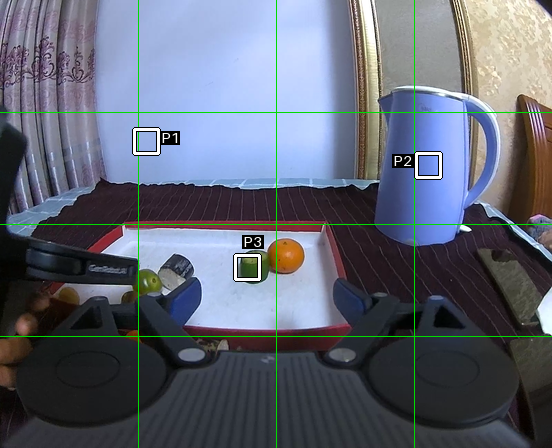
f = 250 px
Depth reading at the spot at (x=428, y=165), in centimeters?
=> 30.0cm.
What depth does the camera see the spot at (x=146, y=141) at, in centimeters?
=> 102.6cm.
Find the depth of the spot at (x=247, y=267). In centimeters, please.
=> 27.1cm.
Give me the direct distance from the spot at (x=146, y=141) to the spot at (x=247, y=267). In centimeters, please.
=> 99.7cm.
